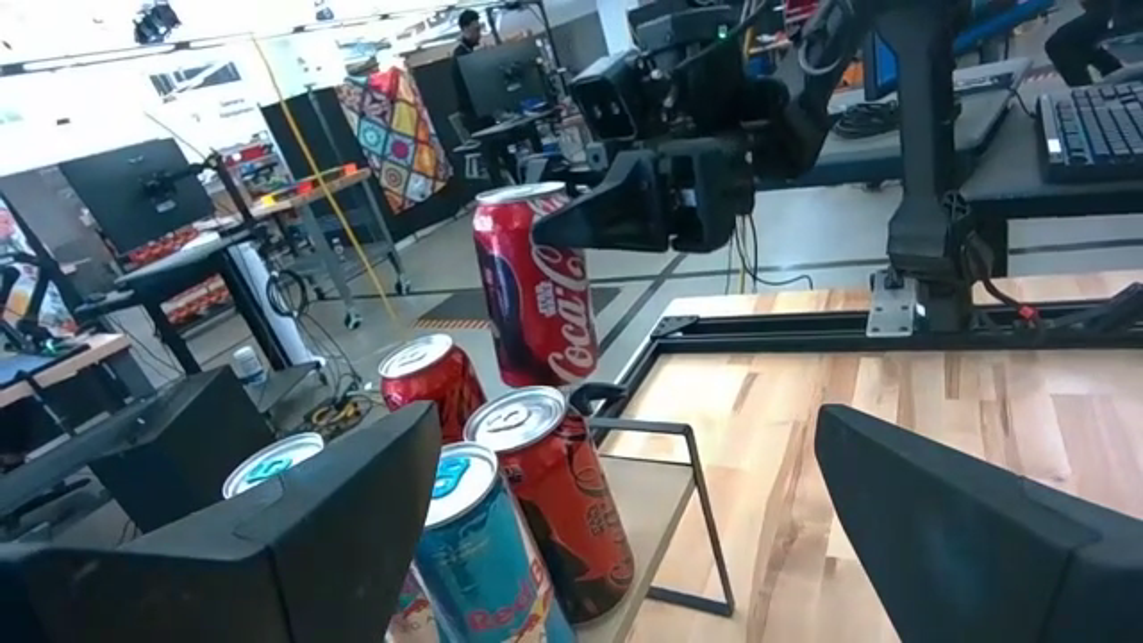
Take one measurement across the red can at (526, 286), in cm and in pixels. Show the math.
Physical span ≈ 6.0 cm
Opposite edges: (486, 294), (586, 276)
Span in the image = √((586 − 486)² + (294 − 276)²) = 102 px
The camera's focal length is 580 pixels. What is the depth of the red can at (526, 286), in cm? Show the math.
Distance = focal length × physical span ÷ span in the image = 580 × 6.0 ÷ 102 = 34.1 cm
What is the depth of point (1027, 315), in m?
0.613
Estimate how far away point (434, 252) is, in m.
5.262
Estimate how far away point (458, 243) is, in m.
5.284
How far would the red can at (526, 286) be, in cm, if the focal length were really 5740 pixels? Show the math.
Distance = focal length × physical span ÷ span in the image = 5740 × 6.0 ÷ 102 = 337.6 cm
